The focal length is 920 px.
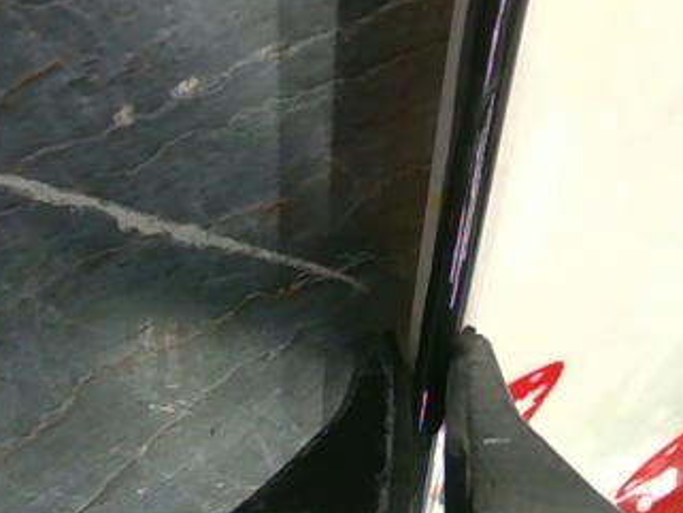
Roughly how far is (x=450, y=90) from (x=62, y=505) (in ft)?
0.258

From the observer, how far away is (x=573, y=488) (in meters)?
0.085

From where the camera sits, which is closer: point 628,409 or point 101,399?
point 101,399

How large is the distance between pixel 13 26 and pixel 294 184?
0.134ft

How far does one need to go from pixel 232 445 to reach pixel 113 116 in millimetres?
68

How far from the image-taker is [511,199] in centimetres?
14.0

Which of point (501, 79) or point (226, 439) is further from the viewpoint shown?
point (226, 439)

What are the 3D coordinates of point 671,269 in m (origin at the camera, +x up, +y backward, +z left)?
(-0.003, -0.191, -0.071)

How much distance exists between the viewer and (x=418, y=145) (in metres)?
0.124

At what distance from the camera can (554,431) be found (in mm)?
211

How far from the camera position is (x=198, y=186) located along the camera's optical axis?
0.356 feet

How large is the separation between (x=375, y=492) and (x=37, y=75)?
0.050 meters

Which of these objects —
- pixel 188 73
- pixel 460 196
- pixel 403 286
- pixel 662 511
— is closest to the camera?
pixel 188 73

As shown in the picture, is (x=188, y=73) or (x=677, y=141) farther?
(x=677, y=141)

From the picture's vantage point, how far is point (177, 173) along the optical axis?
105 millimetres

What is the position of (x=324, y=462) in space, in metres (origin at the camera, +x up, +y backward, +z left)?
(-0.020, -0.092, 0.001)

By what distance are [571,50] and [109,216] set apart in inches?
2.56

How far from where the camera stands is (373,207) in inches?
5.04

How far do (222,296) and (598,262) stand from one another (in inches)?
3.13

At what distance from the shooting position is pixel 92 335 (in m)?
0.115

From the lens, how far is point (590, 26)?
123mm

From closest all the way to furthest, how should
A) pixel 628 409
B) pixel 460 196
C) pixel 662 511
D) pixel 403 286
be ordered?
pixel 460 196 → pixel 403 286 → pixel 628 409 → pixel 662 511

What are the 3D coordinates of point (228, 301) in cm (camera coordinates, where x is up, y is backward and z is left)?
(-0.6, -12.4, 1.4)
